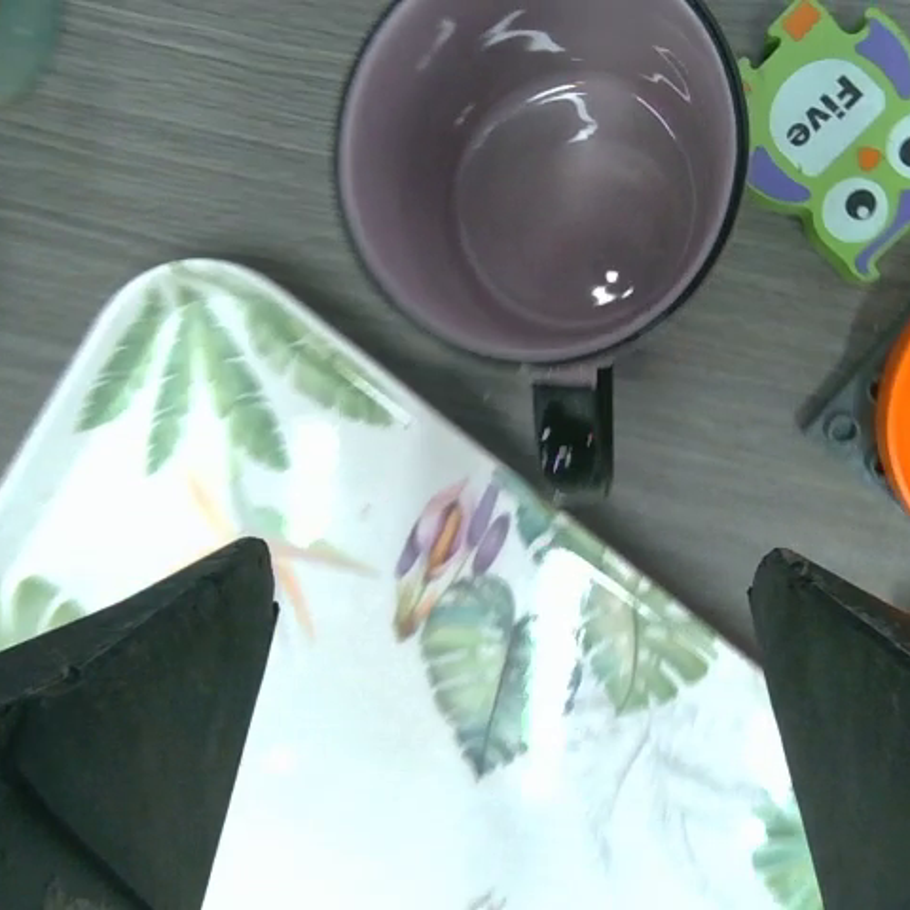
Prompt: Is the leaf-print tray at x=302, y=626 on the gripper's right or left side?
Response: left

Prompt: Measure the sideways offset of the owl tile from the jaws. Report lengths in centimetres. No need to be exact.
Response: 9cm right

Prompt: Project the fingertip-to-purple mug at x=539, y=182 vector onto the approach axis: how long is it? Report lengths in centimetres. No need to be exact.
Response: about 15cm

